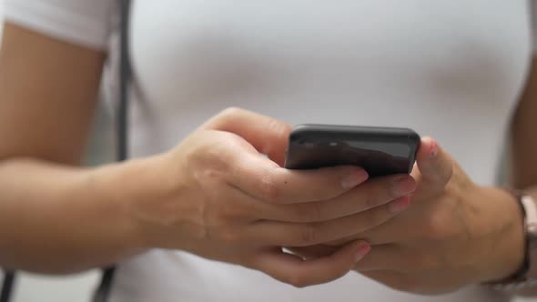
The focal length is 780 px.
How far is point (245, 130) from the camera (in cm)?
51.2
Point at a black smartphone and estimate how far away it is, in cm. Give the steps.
Location: (353, 148)
Edge pixels: (288, 145), (417, 150)
Apparent size = √((417 - 288)² + (150 - 145)²) = 129 px
Actual size ≈ 6.9 cm
Distance from the camera = focal length × actual size / apparent size = 780 × 6.9 / 129 = 41.7 cm
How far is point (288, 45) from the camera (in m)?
0.597
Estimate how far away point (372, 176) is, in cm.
45.5
